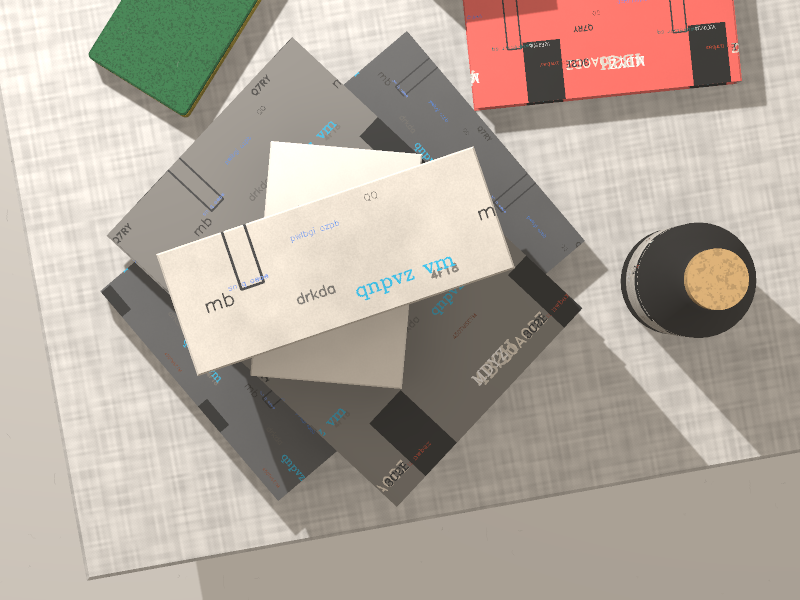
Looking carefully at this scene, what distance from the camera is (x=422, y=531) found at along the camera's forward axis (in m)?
2.255

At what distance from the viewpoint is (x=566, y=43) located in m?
1.626

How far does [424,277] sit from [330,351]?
22.5 centimetres

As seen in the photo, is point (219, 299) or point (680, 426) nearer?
point (219, 299)

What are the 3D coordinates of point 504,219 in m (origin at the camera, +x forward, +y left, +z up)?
(1.625, -0.058, 0.045)

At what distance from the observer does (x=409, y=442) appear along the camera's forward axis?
1.605m

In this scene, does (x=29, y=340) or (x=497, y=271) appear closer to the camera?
(x=497, y=271)

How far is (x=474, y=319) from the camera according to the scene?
5.267 feet

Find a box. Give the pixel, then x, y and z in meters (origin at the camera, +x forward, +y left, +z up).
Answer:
[335,261], at (1.344, 0.030, 0.018)

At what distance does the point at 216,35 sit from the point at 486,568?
29.27 inches

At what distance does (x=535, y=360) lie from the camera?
1650 millimetres

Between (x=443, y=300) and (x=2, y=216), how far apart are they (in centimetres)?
73.2

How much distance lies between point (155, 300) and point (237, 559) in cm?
66.2

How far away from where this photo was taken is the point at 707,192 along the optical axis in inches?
64.96

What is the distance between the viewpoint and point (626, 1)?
162.6 cm

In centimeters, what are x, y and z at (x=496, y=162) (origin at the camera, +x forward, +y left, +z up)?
(162.5, -5.4, 7.7)

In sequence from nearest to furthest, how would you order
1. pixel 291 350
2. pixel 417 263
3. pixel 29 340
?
pixel 417 263
pixel 291 350
pixel 29 340

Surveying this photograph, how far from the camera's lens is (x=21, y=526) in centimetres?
225.5
